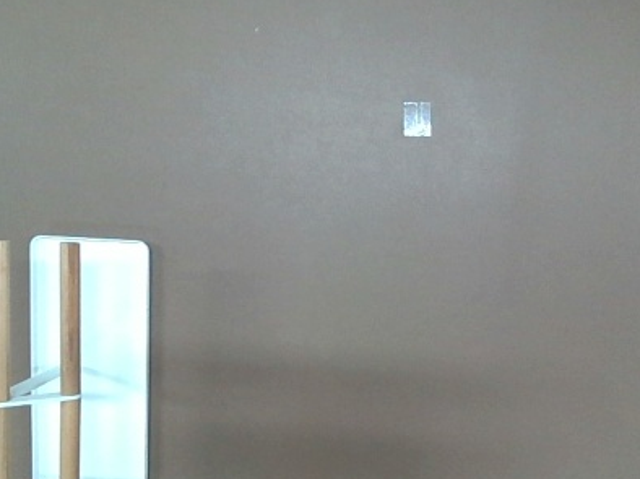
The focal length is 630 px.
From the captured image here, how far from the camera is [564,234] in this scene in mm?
568

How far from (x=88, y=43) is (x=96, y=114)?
6.2 centimetres

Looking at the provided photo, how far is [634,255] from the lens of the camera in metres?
0.565

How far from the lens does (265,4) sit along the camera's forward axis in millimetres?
578

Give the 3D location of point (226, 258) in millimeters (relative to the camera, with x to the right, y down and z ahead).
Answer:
(-85, 19, 585)

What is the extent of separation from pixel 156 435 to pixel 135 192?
0.749 ft

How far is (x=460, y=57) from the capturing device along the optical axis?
22.44 inches

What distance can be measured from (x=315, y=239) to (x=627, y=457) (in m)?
0.364

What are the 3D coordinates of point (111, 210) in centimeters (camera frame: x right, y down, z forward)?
(-18.9, -2.5, 59.0)

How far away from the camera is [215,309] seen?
58.7 centimetres

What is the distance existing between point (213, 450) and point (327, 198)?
0.261m

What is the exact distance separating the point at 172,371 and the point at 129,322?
6.0 cm

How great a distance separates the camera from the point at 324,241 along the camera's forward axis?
0.580 m

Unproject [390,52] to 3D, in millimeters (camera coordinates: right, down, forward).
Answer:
(64, -165, 573)

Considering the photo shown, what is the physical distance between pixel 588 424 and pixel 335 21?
1.442 feet

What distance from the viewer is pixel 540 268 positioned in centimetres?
57.0

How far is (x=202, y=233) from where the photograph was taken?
1.923 ft

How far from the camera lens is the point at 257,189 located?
0.583 metres
